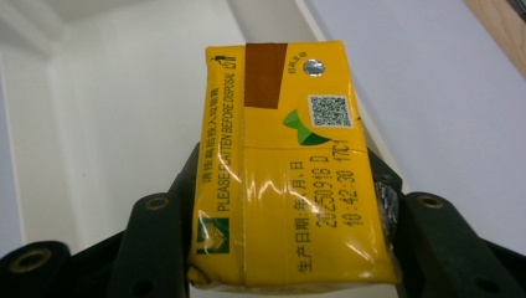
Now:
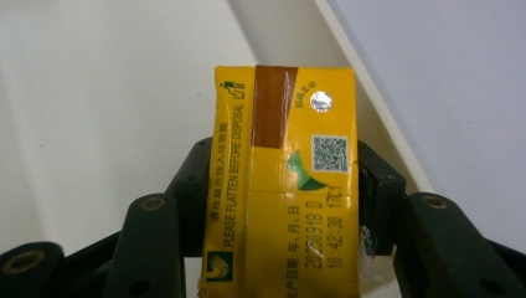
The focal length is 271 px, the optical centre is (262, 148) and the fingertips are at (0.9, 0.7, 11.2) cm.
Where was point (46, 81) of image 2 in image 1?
[90, 114]
